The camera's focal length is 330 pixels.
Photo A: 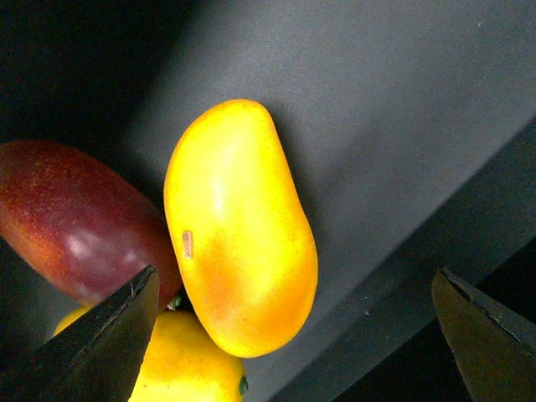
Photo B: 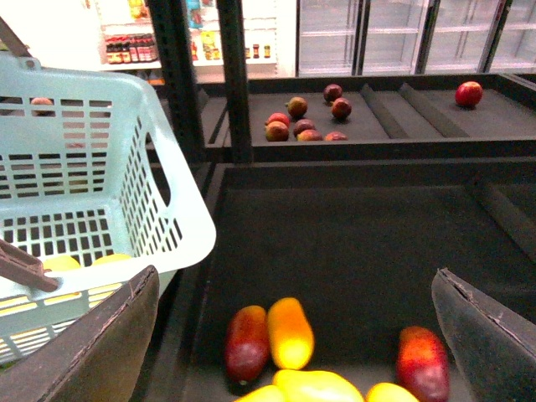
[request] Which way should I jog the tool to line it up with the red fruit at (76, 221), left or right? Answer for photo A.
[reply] left
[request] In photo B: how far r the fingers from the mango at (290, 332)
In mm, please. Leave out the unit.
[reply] 427
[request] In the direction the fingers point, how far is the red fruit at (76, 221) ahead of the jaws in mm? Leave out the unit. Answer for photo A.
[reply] 44
